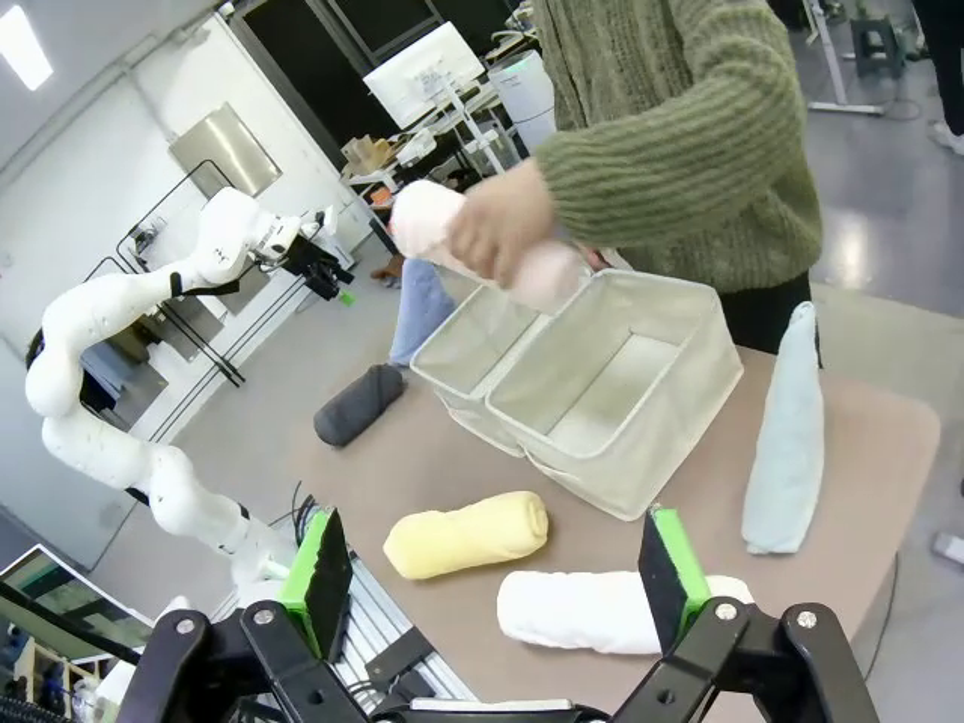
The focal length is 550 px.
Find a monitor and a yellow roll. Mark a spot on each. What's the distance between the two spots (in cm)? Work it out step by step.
Monitor: pixel (443, 51), depth ~ 322.4 cm
Yellow roll: pixel (503, 527), depth ~ 66.6 cm
Gap across the image ~ 236.8 cm
Depth gap = 322.4 - 66.6 = 255.8 cm
Straight-line distance = sqrt(gap across the image**2 + depth gap**2) = sqrt(236.8**2 + 255.8**2) = 348.6 cm
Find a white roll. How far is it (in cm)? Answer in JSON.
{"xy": [597, 610], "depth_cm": 52.3}
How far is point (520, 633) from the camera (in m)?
0.57
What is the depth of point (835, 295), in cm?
174.4
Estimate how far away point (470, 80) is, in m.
3.42
